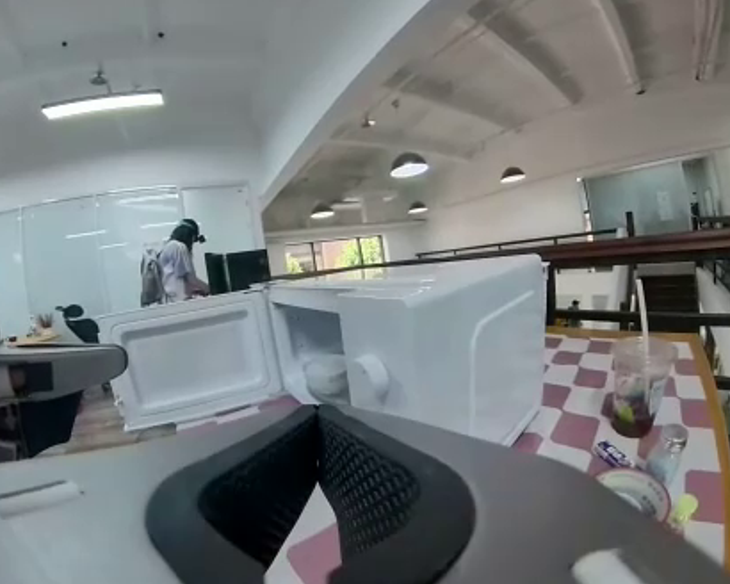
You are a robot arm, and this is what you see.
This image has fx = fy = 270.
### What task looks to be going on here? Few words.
Loading or unloading a microwave

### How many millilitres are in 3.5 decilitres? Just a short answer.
350 millilitres

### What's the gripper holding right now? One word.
Nothing

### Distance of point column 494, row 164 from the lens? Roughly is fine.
17 feet

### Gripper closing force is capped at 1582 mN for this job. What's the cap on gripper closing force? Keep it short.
1582 mN

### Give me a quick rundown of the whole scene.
A gripper is facing a white microwave with its door open, sitting on a table with a pink and white checkered top. A clear cup with a straw and a few small items are on the right side of the table. Behind it is a bright indoor space with hanging lamps, railings and a person standing near some monitors.

